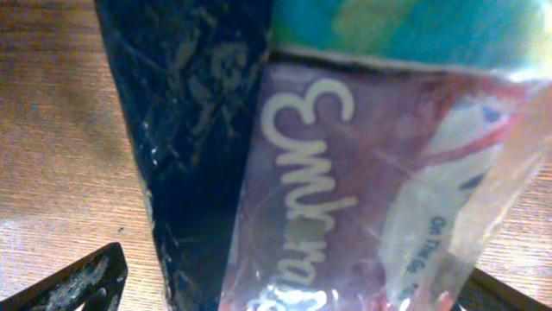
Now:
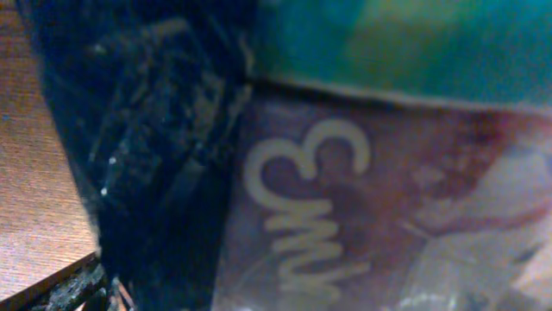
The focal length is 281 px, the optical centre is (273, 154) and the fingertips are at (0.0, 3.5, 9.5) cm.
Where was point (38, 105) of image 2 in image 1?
[63, 94]
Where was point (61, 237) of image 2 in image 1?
[79, 219]
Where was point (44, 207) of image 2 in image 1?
[64, 190]
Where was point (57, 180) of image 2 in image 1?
[77, 165]
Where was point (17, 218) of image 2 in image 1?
[39, 201]
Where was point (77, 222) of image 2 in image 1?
[93, 204]
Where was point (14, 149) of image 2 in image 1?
[39, 136]
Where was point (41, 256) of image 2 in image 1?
[59, 237]
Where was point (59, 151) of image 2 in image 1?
[80, 137]
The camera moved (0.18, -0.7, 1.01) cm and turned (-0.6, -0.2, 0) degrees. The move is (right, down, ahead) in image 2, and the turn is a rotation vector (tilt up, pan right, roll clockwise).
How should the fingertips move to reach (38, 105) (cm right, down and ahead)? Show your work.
In image 1: (63, 94)
Lens distortion: small
Corrected for the turn = (63, 94) rotated by (0.6, 0.2, 0) degrees = (64, 91)
Disparity in x = 64 - 38 = 26 px
Pixels from centre = 64 - 273 = -209 px
Depth = (focal length * move right - pixels from centre * move ahead) / disparity = (281 * 0.18 - (-209) * 1.01) / 26 = (50.58 - (-211.09)) / 26 = 261.67 / 26 = 10.1 cm
Right of the camera: about -8.6 cm
Down from the camera: about -1.8 cm
Offset = (right, down, depth) - fingertips = (-8.6, -1.8, 10.1) - (0.0, 3.5, 9.5) = (-8.6, -5.3, 0.6) cm
Between the fingers? no
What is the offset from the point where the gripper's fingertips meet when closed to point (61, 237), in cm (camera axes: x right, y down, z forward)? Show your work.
In image 1: (79, 219)
Lens distortion: small
Corrected for the turn = (79, 219) rotated by (0.6, 0.2, 0) degrees = (81, 216)
Disparity in y = 216 - 237 = -21 px
Pixels from centre = 216 - 154 = 62 px
Depth = (focal length * move down - pixels from centre * move ahead) / disparity = (281 * (-0.7) - 62 * 1.01) / (-21) = (-196.7 - 62.62) / (-21) = -259.32 / (-21) = 12.3 cm
Right of the camera = (x - centre x) * depth / focal length = (61 - 273) * 12.3 / 281 = -9.3 cm
Down from the camera = (y - centre y) * depth / focal length = (237 - 154) * 12.3 / 281 = 3.6 cm
Offset = (right, down, depth) - fingertips = (-9.3, 3.6, 12.3) - (0.0, 3.5, 9.5) = (-9.3, 0.1, 2.8) cm
Between the fingers? no
